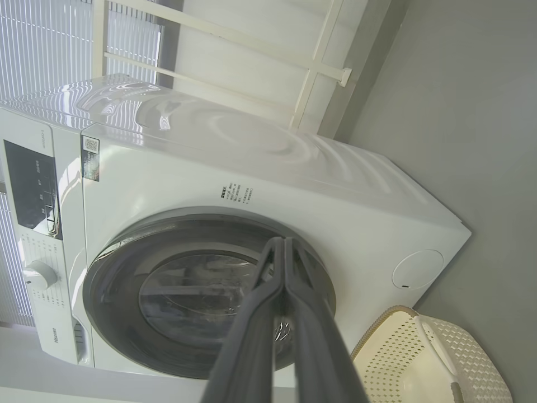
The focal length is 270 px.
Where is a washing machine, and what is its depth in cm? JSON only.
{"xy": [158, 181], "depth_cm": 42.4}
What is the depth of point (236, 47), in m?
1.176
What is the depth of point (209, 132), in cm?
54.9
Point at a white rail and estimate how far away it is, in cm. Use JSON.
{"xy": [307, 62], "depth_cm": 119.3}
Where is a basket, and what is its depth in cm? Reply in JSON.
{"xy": [422, 362], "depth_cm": 59.5}
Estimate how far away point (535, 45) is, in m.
0.505
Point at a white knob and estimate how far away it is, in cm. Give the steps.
Location: (39, 275)
Endpoints: (30, 264), (47, 287)
Span in pixels = √((47 − 30)² + (287 − 264)²) = 29 px
Physical span ≈ 5.3 cm
Depth = focal length × physical span ÷ span in pixels = 270 × 5.3 ÷ 29 = 49.3 cm
